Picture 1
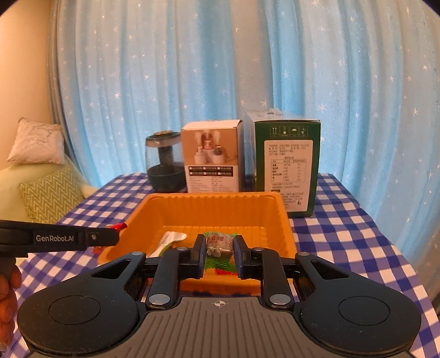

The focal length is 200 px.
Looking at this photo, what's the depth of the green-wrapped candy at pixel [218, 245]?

13.7 centimetres

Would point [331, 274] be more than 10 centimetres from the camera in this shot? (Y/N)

N

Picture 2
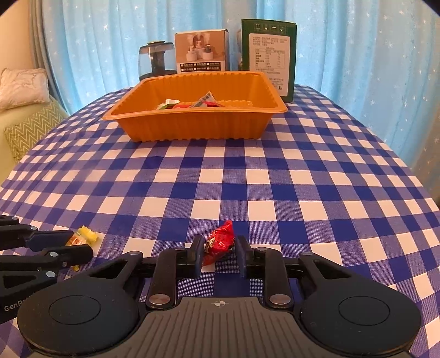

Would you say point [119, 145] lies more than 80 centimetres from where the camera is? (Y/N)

N

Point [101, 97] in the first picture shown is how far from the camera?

94.4 centimetres

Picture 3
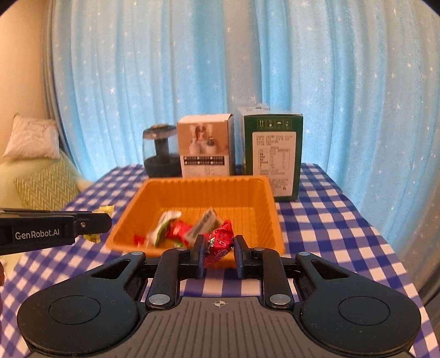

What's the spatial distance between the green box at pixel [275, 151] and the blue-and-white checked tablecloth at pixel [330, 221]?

19.2 centimetres

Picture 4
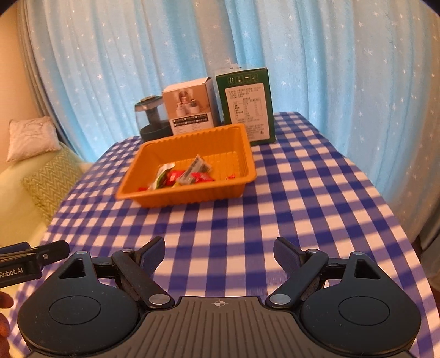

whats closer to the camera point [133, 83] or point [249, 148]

point [249, 148]

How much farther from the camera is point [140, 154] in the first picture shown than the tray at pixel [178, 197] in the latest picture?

60.3 centimetres

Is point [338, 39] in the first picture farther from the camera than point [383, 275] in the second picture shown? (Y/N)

Y

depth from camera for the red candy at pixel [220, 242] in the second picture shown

13.8 centimetres

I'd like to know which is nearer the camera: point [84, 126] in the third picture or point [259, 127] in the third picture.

point [259, 127] in the third picture

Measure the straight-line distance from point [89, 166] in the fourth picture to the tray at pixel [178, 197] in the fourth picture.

115.9 centimetres

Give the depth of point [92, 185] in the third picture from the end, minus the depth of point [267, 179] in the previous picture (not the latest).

-17.4 centimetres

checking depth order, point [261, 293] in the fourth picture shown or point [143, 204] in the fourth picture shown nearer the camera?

point [261, 293] in the fourth picture shown

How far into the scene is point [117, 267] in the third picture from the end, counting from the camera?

7.8 centimetres

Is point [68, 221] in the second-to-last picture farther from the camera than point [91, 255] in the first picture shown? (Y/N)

N

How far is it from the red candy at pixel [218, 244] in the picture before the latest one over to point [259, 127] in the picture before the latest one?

32.3 centimetres

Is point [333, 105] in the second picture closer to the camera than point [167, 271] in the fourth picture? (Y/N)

N

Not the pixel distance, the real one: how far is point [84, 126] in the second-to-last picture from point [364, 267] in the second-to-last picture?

147.5 centimetres

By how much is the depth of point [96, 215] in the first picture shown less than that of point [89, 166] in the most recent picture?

71.2 centimetres

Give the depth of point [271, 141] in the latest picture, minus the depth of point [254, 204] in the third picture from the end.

32.5 centimetres

